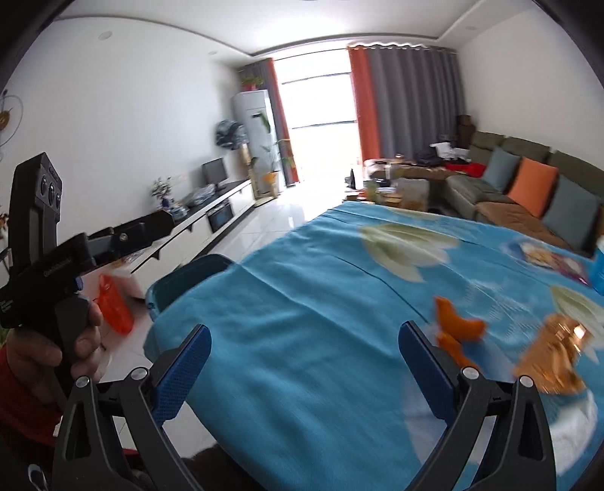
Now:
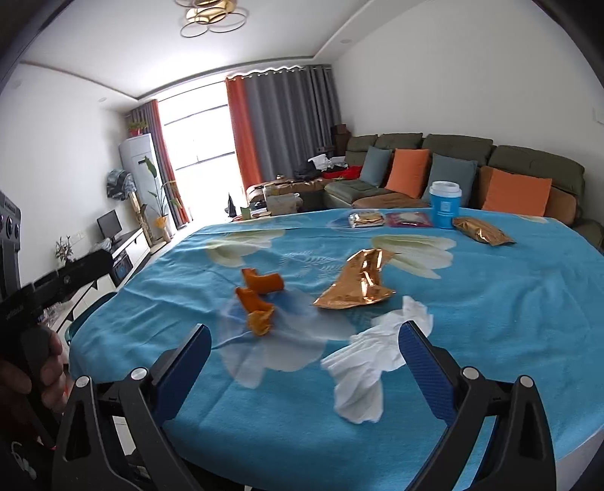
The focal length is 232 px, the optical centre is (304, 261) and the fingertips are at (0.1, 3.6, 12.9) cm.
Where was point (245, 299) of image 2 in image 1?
[450, 352]
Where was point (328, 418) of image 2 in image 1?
out of view
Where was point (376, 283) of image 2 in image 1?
[571, 365]
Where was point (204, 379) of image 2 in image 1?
[383, 464]
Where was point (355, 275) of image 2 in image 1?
[548, 342]
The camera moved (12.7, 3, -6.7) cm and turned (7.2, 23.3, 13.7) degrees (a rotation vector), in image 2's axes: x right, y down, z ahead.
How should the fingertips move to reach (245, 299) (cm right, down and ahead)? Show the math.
In image 1: (450, 352)
Lens distortion: too large to triangulate
Depth by eye ≈ 24.4 cm
Right of the camera ≈ -6.4 cm
Down from the camera ≈ 4.2 cm
Offset = (right, down, depth) − fingertips = (-6.4, 4.2, 24.4) − (0.1, 3.6, 12.9) = (-6.5, 0.6, 11.5) cm
Between the fingers? no
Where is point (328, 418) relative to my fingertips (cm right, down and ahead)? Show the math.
In image 1: out of view, so can't triangulate
Depth by eye ≈ 12.8 cm
Right of the camera ≈ 1.6 cm
Down from the camera ≈ 10.4 cm
Offset = (right, down, depth) − fingertips = (1.6, 10.4, 12.8) − (0.1, 3.6, 12.9) = (1.5, 6.8, -0.1) cm
Between the fingers? no
